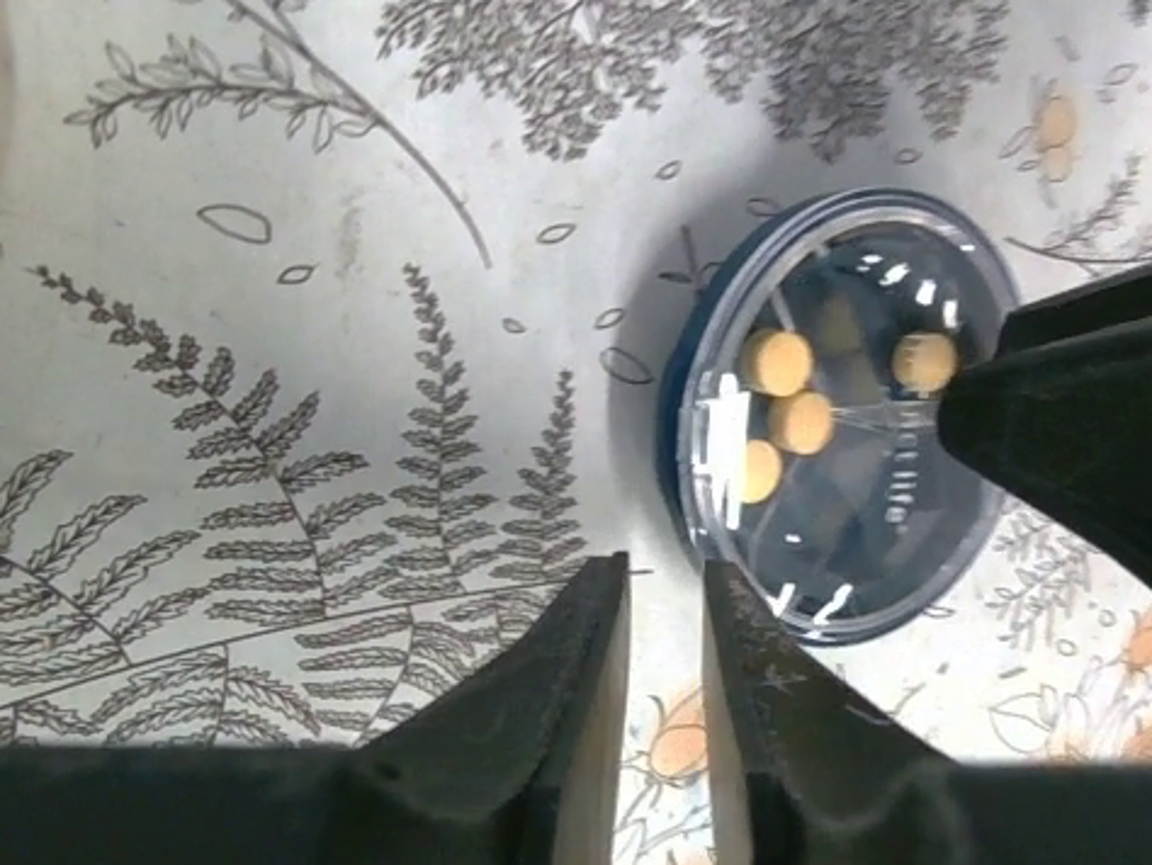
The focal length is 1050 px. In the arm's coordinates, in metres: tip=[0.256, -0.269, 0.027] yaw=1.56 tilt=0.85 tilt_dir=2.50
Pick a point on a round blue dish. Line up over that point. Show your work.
Round blue dish: at (866, 268)
Spot straight below the gripper: (591, 546)
Offset right in the image ≈ 0.049 m
Offset up in the image ≈ 0.043 m
Image right, in the arm's axes = (cos(yaw), sin(yaw)) = (cos(1.56), sin(1.56)) = (0.011, 1.000)
Image up, in the arm's axes = (-sin(yaw), cos(yaw)) = (-1.000, 0.011)
Move = offset right · image right + offset up · image up = 0.049 · (0.011, 1.000) + 0.043 · (-1.000, 0.011) = (-0.042, 0.049) m
Target = tip + move = (0.256, -0.269) + (-0.042, 0.049) = (0.214, -0.220) m
Distance to move = √((-0.042)² + 0.049²) = 0.065 m
Lined up already (within 0.02 m)? 0.065 ≥ 0.02, so no
